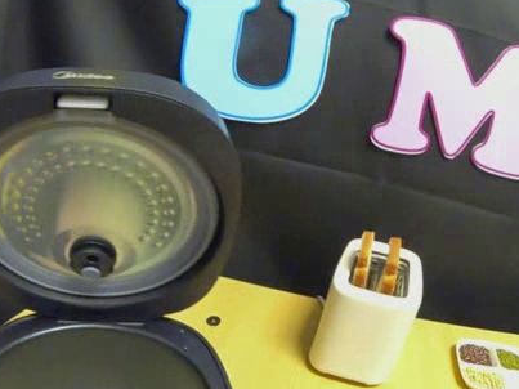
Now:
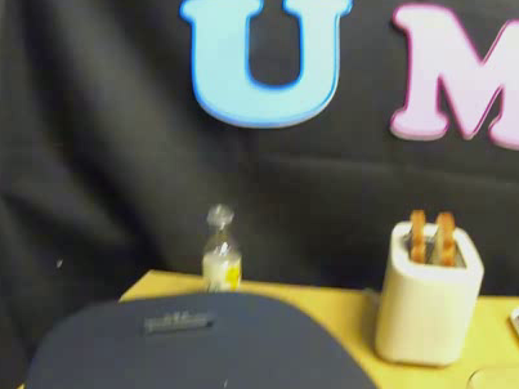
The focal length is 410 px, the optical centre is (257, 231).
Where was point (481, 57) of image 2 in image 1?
[475, 78]
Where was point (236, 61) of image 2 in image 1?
[225, 55]
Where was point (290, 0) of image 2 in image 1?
[288, 0]
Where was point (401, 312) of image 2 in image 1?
[336, 327]
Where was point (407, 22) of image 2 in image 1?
[404, 34]
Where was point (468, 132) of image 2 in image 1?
[449, 152]
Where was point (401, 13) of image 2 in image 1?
[399, 24]
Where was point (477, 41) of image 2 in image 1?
[474, 62]
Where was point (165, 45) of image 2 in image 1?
[159, 32]
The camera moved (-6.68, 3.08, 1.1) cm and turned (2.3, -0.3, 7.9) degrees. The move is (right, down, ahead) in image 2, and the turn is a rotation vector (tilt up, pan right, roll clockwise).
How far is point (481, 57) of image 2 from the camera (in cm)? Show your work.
Match in image 1: (475, 78)
Lens distortion: too large to triangulate
Depth ~ 65.0 cm
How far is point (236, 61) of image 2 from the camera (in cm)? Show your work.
Match in image 1: (225, 55)
Lens distortion: too large to triangulate
Depth ~ 72.5 cm
